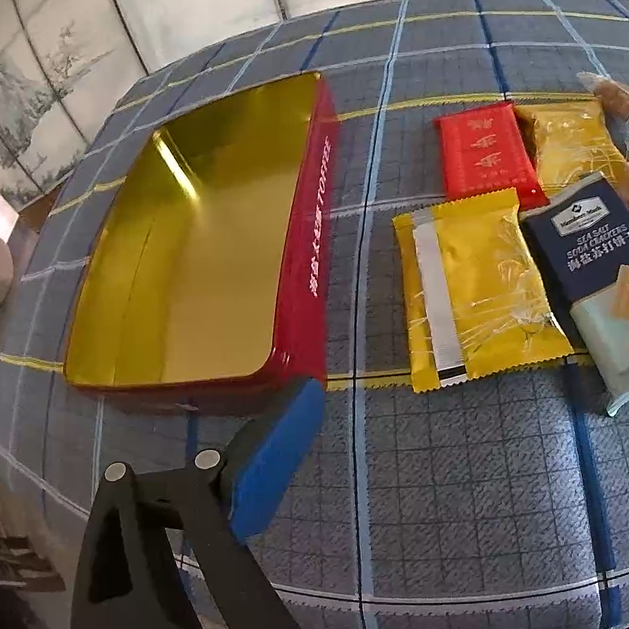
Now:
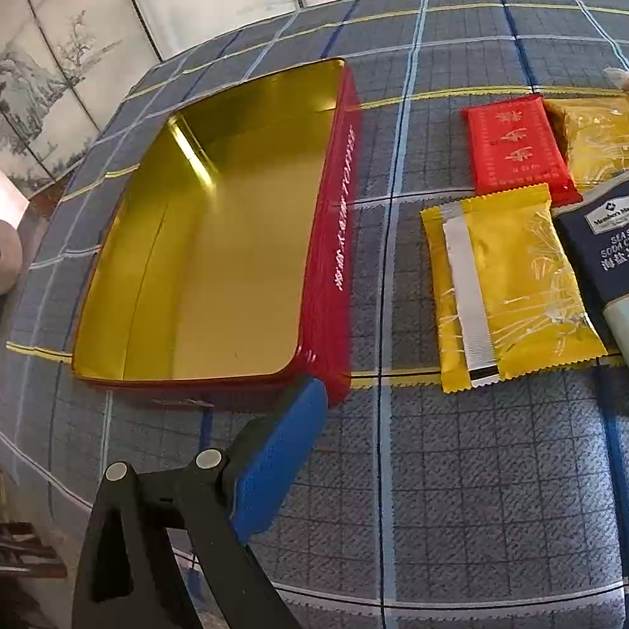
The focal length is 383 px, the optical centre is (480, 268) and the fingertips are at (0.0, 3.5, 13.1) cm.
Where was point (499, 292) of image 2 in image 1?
[468, 295]
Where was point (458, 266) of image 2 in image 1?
[428, 270]
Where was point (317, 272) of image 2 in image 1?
[292, 279]
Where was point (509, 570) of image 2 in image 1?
[482, 565]
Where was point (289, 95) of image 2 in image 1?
[269, 108]
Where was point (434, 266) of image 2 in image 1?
[406, 271]
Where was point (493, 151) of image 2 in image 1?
[464, 158]
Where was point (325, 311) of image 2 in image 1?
[299, 315]
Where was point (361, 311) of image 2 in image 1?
[336, 316]
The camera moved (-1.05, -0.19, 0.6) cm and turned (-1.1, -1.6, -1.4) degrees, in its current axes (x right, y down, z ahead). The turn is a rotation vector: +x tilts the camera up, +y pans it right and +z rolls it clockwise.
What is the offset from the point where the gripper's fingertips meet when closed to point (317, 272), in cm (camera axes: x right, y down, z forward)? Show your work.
Same point in image 1: (292, 279)
Lens distortion: too large to triangulate
Depth ≈ 15.0 cm
Right of the camera ≈ -6.8 cm
Down from the camera ≈ 0.2 cm
From the fingertips = (right, down, depth) - fingertips = (-6.8, 0.2, 15.0) - (0.0, 3.5, 13.1) = (-6.8, -3.3, 1.9) cm
Between the fingers? no
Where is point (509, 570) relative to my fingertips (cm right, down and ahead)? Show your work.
Same point in image 1: (482, 565)
Lens distortion: too large to triangulate
Depth ≈ 12.0 cm
Right of the camera ≈ 1.2 cm
Down from the camera ≈ 12.3 cm
From the fingertips = (right, down, depth) - fingertips = (1.2, 12.3, 12.0) - (0.0, 3.5, 13.1) = (1.2, 8.8, -1.1) cm
Between the fingers? no
